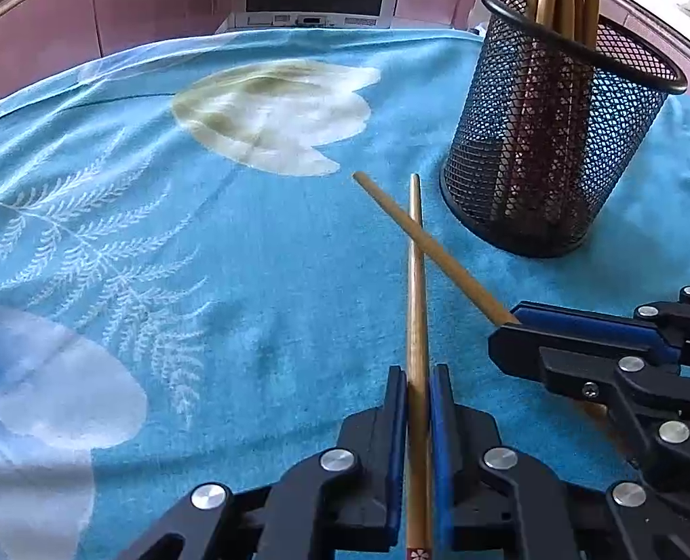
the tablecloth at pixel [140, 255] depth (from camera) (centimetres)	16
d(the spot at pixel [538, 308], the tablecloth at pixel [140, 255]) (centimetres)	15
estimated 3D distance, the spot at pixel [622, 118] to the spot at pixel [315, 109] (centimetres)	17
